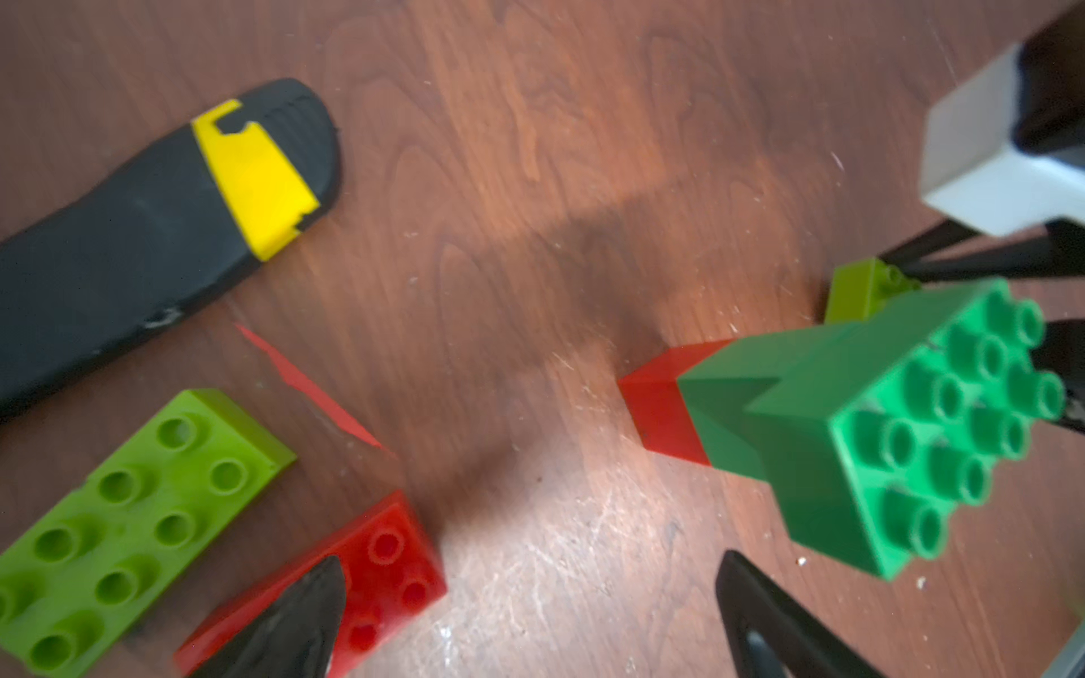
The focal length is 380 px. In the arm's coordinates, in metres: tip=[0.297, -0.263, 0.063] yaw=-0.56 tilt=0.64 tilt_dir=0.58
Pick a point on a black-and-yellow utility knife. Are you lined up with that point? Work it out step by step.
Black-and-yellow utility knife: pixel (198, 210)
Going straight down, the gripper lands at: (494, 507)
Gap right in the image ≈ -0.091 m
Gap up in the image ≈ 0.088 m
Image right, in the arm's axes = (cos(yaw), sin(yaw)) = (cos(-0.56), sin(-0.56)) = (0.847, -0.531)
Image up, in the arm's axes = (-sin(yaw), cos(yaw)) = (0.531, 0.847)
Move = gap right × image right + gap up × image up = -0.091 × (0.847, -0.531) + 0.088 × (0.531, 0.847) = (-0.030, 0.123) m
Target = tip + move = (0.297, -0.263) + (-0.030, 0.123) = (0.267, -0.140) m
Length of the move = √((-0.030)² + 0.123²) = 0.127 m
Lined up (within 0.02 m)? 0.127 ≥ 0.02, so no
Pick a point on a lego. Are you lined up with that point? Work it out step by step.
Lego: pixel (88, 568)
Going straight down, the gripper lands at: (494, 507)
Gap right in the image ≈ -0.107 m
Gap up in the image ≈ 0.000 m
Image right, in the arm's axes = (cos(yaw), sin(yaw)) = (cos(-0.56), sin(-0.56)) = (0.847, -0.531)
Image up, in the arm's axes = (-sin(yaw), cos(yaw)) = (0.531, 0.847)
Move = gap right × image right + gap up × image up = -0.107 × (0.847, -0.531) + 0.000 × (0.531, 0.847) = (-0.091, 0.057) m
Target = tip + move = (0.297, -0.263) + (-0.091, 0.057) = (0.206, -0.206) m
Length of the move = √((-0.091)² + 0.057²) = 0.107 m
Lined up (within 0.02 m)? 0.107 ≥ 0.02, so no
